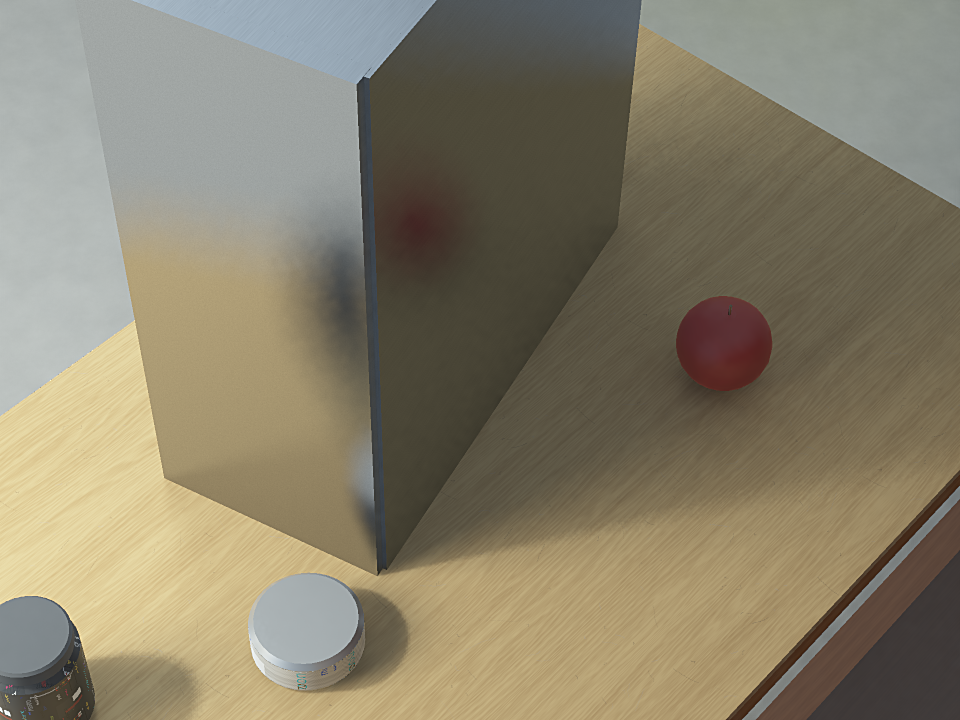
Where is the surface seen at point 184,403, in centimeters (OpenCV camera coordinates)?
(-22.0, 3.2, 138.8)

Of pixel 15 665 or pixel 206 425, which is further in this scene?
pixel 206 425

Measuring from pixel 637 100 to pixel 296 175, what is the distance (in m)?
0.72

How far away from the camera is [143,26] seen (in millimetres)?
1104

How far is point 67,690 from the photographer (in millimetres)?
1288

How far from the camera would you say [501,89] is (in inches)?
49.57

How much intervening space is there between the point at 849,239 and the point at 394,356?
572 millimetres

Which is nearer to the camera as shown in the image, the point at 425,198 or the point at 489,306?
the point at 425,198

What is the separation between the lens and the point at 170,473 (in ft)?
4.84

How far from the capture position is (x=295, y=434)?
1342 millimetres

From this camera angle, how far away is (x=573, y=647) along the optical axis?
4.564ft

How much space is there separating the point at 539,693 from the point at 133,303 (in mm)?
409

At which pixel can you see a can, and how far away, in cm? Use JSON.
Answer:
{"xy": [306, 631], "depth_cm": 135.5}

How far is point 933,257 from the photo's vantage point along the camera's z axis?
165.8cm

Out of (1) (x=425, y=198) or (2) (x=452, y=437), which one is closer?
(1) (x=425, y=198)

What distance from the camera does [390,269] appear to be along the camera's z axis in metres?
1.20

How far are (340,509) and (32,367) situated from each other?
3.970ft

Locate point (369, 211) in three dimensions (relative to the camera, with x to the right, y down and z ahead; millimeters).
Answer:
(-67, -91, 1136)
